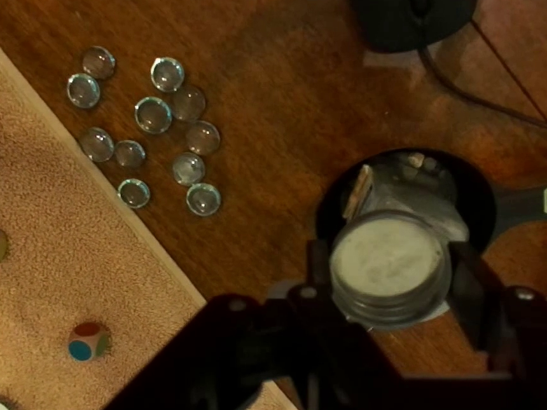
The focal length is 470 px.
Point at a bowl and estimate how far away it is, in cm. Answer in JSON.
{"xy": [478, 194], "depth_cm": 24.6}
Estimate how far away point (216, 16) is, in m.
0.251
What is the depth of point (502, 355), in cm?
11.2
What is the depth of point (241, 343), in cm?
10.9
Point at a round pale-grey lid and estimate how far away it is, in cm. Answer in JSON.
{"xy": [386, 257], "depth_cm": 16.5}
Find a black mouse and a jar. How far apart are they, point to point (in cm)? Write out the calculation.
Black mouse: pixel (415, 20), depth ≈ 22.5 cm
Jar: pixel (421, 201), depth ≈ 20.7 cm
Gap across the image ≈ 8.8 cm
Depth gap = 22.5 - 20.7 = 1.8 cm
Total distance = √(gap across the image² + depth gap²) = √(8.8² + 1.8²) = 9.0 cm
